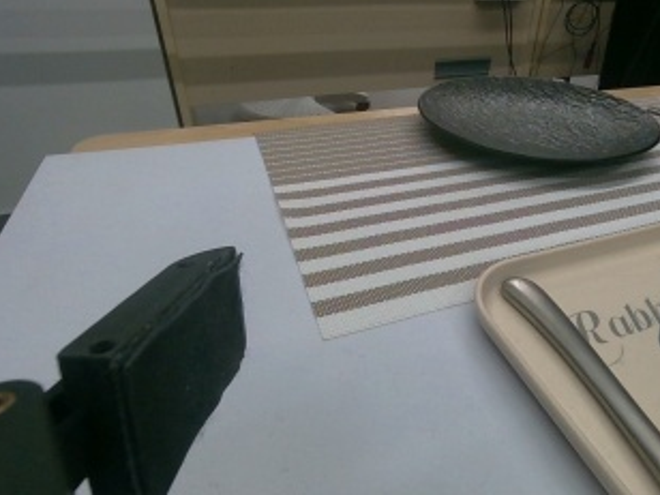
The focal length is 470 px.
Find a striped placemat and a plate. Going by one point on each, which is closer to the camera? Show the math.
Striped placemat: at (408, 211), depth ≈ 30.0 cm
Plate: at (541, 118), depth ≈ 42.9 cm
Depths: 30.0 < 42.9
Closer to the camera: striped placemat
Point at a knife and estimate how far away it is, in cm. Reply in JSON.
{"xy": [526, 296], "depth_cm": 22.3}
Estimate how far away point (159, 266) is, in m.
0.242
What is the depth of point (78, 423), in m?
0.056
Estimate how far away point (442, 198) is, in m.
0.316
